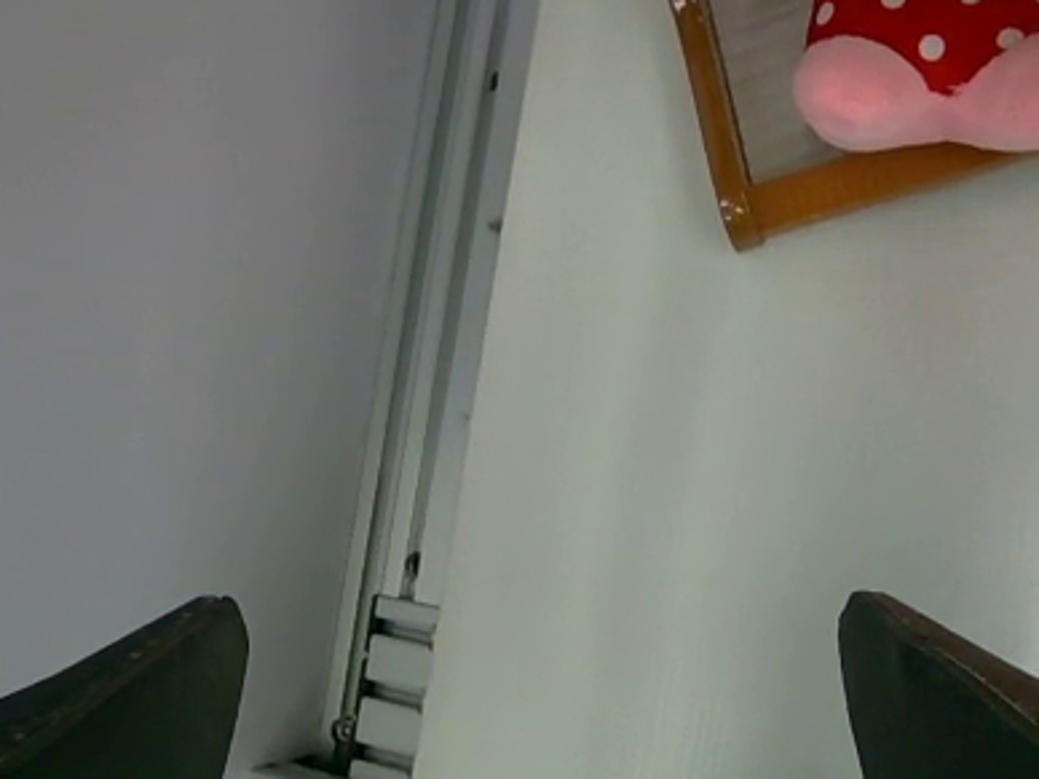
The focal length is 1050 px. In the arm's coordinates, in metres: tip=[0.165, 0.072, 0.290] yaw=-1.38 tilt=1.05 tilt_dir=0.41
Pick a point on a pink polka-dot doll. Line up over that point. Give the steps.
Pink polka-dot doll: pixel (941, 30)
Where the gripper would land: (809, 630)
Gap right in the image ≈ 0.060 m
Gap up in the image ≈ 0.185 m
Image right, in the arm's axes = (cos(yaw), sin(yaw)) = (cos(-1.38), sin(-1.38)) = (0.190, -0.982)
Image up, in the arm's axes = (-sin(yaw), cos(yaw)) = (0.982, 0.190)
Move = gap right × image right + gap up × image up = 0.060 × (0.190, -0.982) + 0.185 × (0.982, 0.190) = (0.193, -0.024) m
Target = tip + move = (0.165, 0.072) + (0.193, -0.024) = (0.358, 0.048) m
Length of the move = √(0.193² + (-0.024)²) = 0.194 m
Lined up before moving (within 0.02 m)? 0.194 ≥ 0.02, so no
